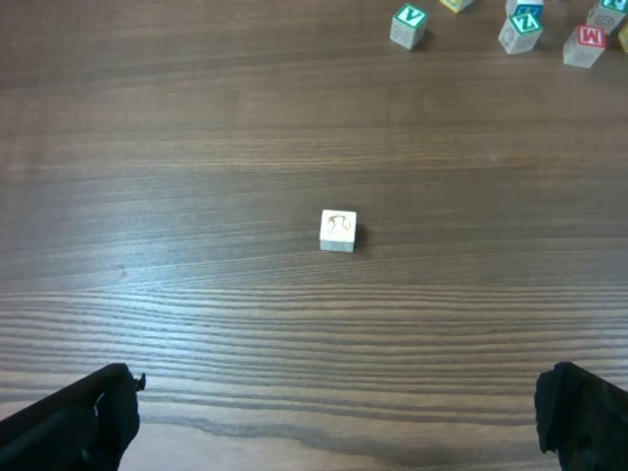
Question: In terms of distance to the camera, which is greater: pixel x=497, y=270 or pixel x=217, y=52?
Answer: pixel x=217, y=52

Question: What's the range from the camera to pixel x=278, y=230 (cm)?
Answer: about 40.8 centimeters

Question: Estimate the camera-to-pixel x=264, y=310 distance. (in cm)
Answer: about 38.3 centimeters

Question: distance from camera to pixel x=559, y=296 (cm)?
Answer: about 37.3 centimeters

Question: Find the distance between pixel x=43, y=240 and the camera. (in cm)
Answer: about 41.9 centimeters

